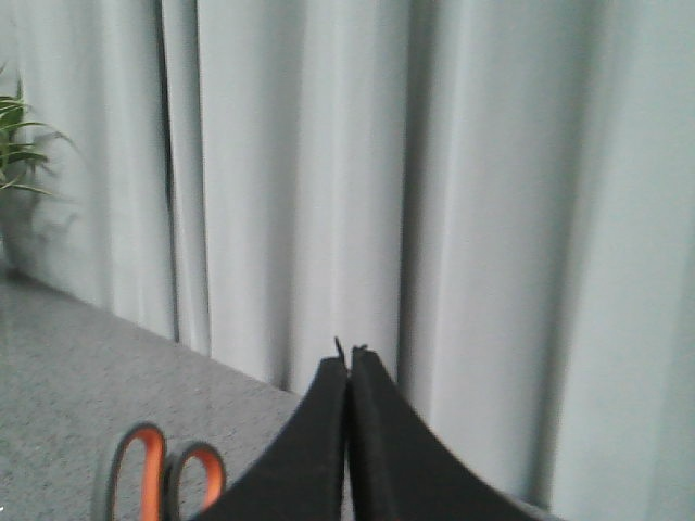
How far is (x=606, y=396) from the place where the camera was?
40.9cm

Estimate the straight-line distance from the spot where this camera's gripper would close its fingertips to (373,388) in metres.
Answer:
0.025

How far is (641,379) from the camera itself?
38.7 cm

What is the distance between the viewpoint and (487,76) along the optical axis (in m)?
0.403

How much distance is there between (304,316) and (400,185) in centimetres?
21.2

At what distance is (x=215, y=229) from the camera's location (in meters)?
0.622

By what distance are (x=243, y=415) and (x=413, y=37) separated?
16.03 inches

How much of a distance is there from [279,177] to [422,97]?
0.616 feet

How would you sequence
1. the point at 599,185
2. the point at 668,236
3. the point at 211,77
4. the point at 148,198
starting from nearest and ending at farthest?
1. the point at 668,236
2. the point at 599,185
3. the point at 211,77
4. the point at 148,198

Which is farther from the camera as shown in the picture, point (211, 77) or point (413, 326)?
point (211, 77)

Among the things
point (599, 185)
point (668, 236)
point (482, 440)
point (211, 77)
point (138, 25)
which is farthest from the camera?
point (138, 25)

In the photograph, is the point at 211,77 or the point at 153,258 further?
the point at 153,258

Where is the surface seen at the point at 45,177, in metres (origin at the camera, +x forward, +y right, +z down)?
(0.812, -0.464, -0.109)

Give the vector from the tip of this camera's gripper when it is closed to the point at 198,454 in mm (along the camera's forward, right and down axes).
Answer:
(165, -81, 76)

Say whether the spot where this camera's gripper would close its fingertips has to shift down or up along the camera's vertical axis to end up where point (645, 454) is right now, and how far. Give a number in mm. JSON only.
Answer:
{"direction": "down", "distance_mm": 120}

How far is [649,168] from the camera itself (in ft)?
1.175

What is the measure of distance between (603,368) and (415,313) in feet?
0.587

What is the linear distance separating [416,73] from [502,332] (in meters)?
0.240

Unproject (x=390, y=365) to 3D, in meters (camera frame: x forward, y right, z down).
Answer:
(0.530, 0.039, 0.116)

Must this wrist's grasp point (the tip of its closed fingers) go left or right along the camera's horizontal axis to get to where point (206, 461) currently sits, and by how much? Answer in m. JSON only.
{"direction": "left", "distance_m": 0.078}

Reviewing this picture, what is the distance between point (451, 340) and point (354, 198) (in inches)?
6.10

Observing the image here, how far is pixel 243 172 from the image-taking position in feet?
1.903

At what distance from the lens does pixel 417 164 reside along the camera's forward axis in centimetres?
49.5

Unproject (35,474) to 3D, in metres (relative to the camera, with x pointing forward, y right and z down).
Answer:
(0.462, -0.273, 0.195)

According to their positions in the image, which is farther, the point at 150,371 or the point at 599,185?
the point at 150,371

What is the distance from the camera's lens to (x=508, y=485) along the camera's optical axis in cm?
47.8

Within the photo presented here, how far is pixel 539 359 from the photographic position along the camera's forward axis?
0.460m
